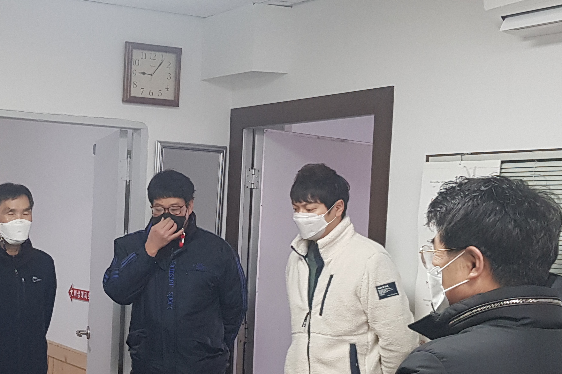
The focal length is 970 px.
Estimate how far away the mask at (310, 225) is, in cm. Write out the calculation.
Opposite edges: (294, 222), (329, 222)
Physical size ≈ 12.4 cm
Size in pixels = 329 - 294 = 35 px
Depth = focal length × physical size / size in pixels = 970 × 12.4 / 35 = 343.7 cm
